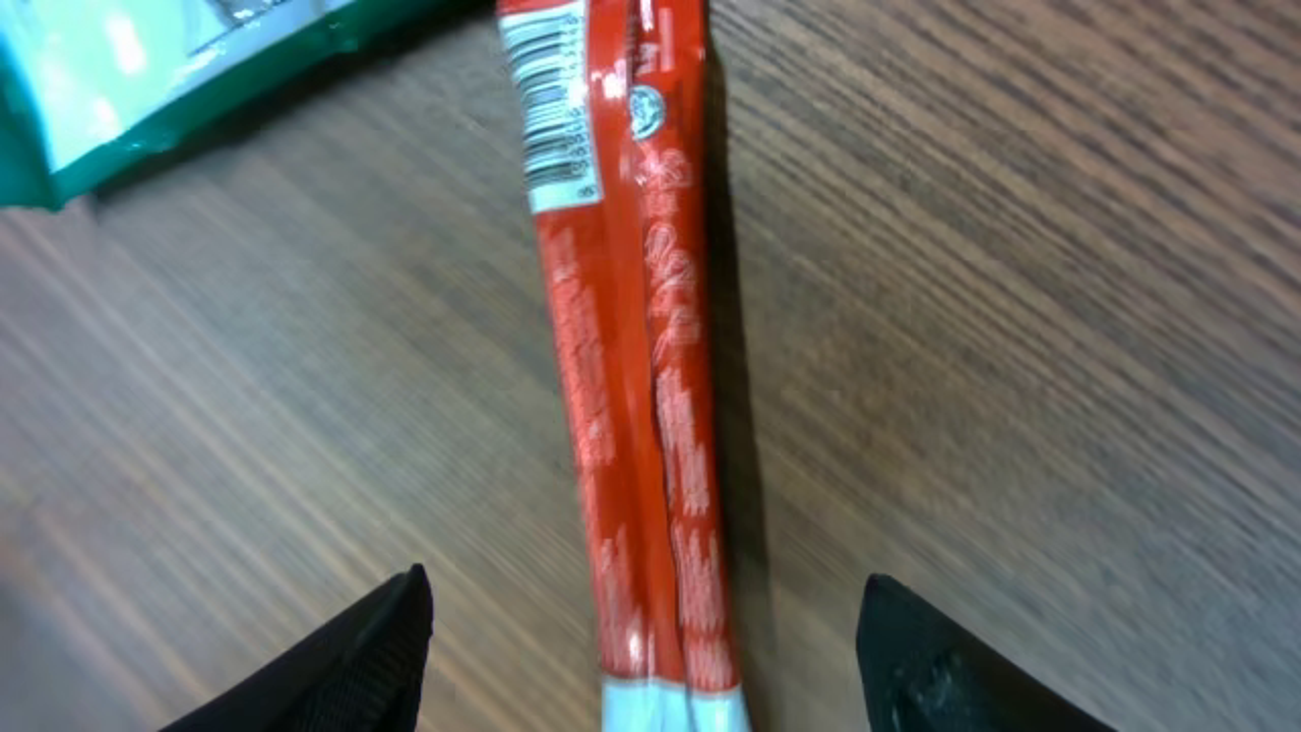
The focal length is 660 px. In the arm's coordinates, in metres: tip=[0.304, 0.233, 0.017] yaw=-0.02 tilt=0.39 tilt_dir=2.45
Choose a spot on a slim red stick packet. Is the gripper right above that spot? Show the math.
Slim red stick packet: pixel (633, 367)
Going straight down, the gripper lands at: (674, 553)
Gap right in the image ≈ -0.009 m
Gap up in the image ≈ 0.031 m
Image right, in the arm's axes = (cos(yaw), sin(yaw)) = (cos(-0.02), sin(-0.02)) = (1.000, -0.020)
Image up, in the arm's axes = (-sin(yaw), cos(yaw)) = (0.020, 1.000)
Move = gap right × image right + gap up × image up = -0.009 × (1.000, -0.020) + 0.031 × (0.020, 1.000) = (-0.008, 0.031) m
Target = tip + move = (0.304, 0.233) + (-0.008, 0.031) = (0.296, 0.264) m
Length of the move = √((-0.008)² + 0.031²) = 0.032 m
Lined up (within 0.02 m)? 0.032 ≥ 0.02, so no
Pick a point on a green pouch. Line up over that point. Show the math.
Green pouch: pixel (122, 84)
Going straight down, the gripper lands at: (674, 553)
Gap right in the image ≈ -0.121 m
Gap up in the image ≈ 0.083 m
Image right, in the arm's axes = (cos(yaw), sin(yaw)) = (cos(-0.02), sin(-0.02)) = (1.000, -0.020)
Image up, in the arm's axes = (-sin(yaw), cos(yaw)) = (0.020, 1.000)
Move = gap right × image right + gap up × image up = -0.121 × (1.000, -0.020) + 0.083 × (0.020, 1.000) = (-0.119, 0.085) m
Target = tip + move = (0.304, 0.233) + (-0.119, 0.085) = (0.185, 0.318) m
Length of the move = √((-0.119)² + 0.085²) = 0.146 m
Lined up before moving (within 0.02 m)? 0.146 ≥ 0.02, so no
